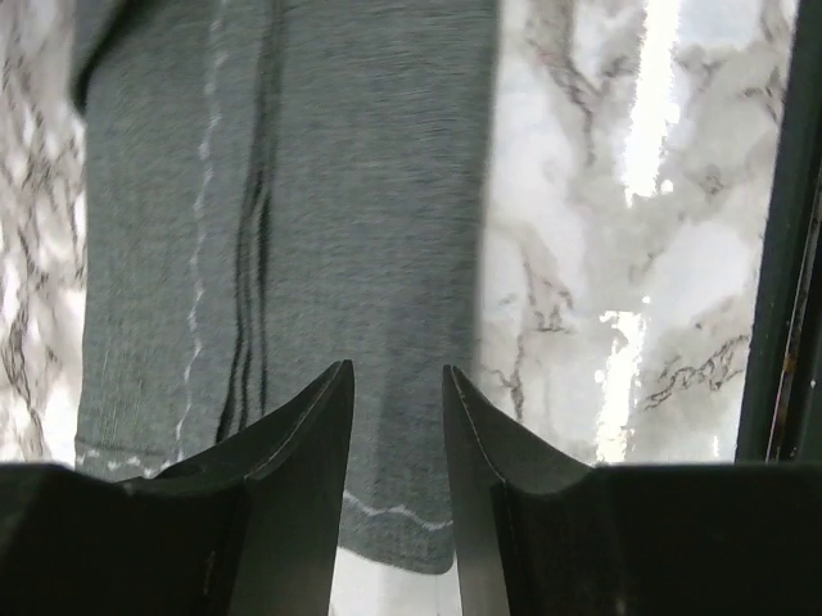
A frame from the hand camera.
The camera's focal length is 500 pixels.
Operator: How far left or right should I steer the arm to line up with the grey cloth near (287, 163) (centimetres)?
Robot: Left by 4.2 cm.
Operator: Suppose you drive the end effector forward by 4 cm. Would you still come up short of the grey cloth? Yes or no?
Robot: Yes.
